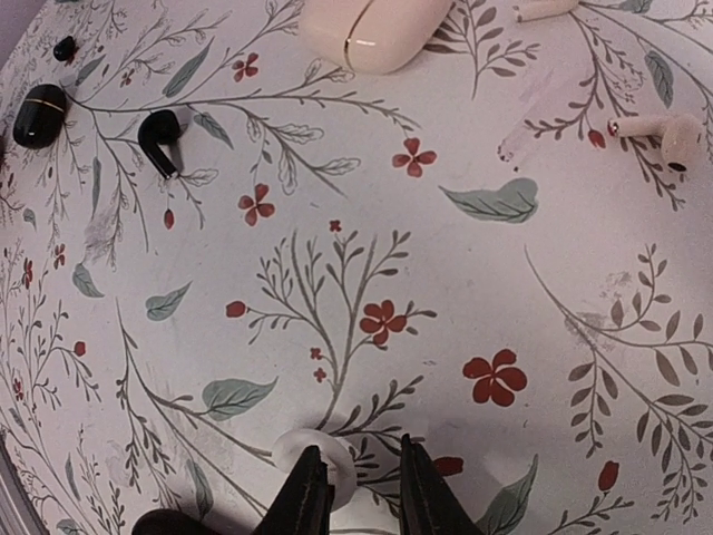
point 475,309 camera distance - 0.10 metres
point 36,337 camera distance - 0.16 metres
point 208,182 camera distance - 0.13 metres
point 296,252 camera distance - 0.12 metres
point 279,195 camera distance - 0.12 metres
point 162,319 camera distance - 0.13 metres
